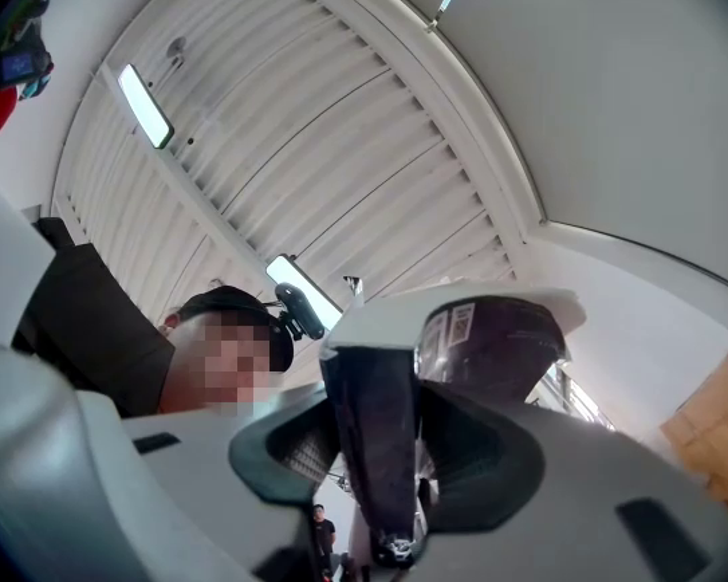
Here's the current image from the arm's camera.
Looking through the camera, the point at (381, 217) is about 1.55 m away.
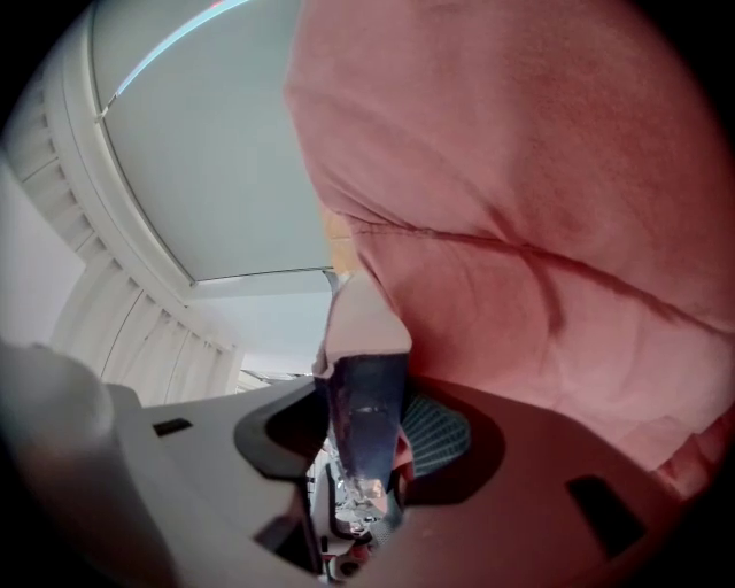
Looking through the camera, the point at (222, 272) is about 1.24 m away.
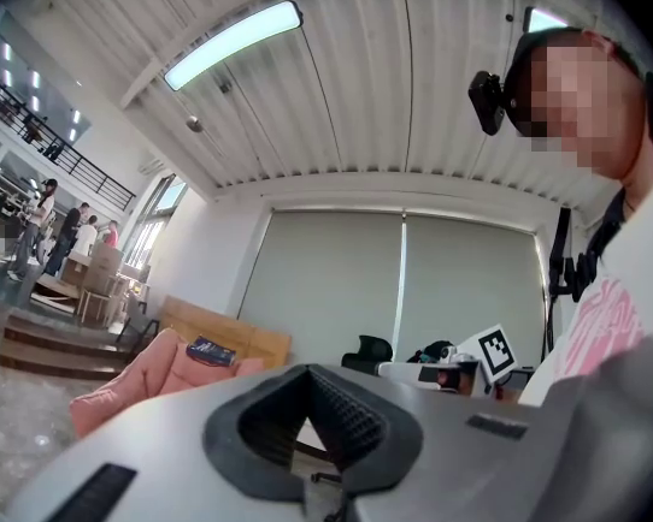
Looking through the camera, the point at (415, 233) is about 1.88 m away.
